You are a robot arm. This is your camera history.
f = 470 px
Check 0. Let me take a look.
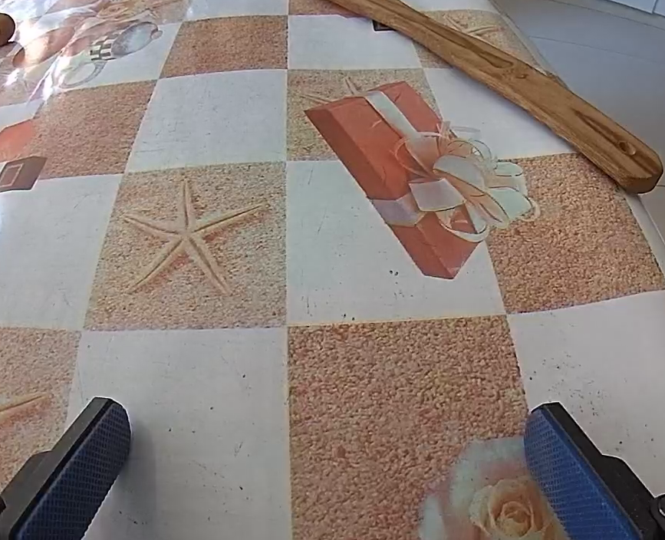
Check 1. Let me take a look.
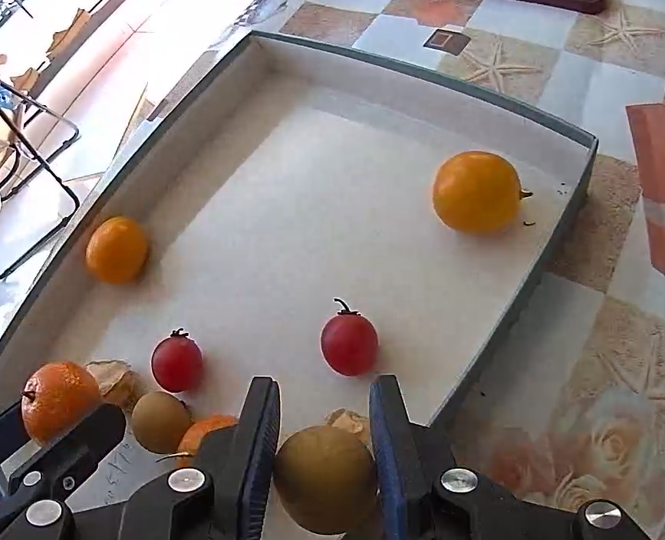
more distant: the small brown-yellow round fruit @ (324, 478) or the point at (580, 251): The point at (580, 251).
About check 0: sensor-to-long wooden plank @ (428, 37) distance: 20.8 centimetres.
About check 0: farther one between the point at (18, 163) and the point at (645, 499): The point at (18, 163).
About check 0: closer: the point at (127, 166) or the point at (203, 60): The point at (127, 166).
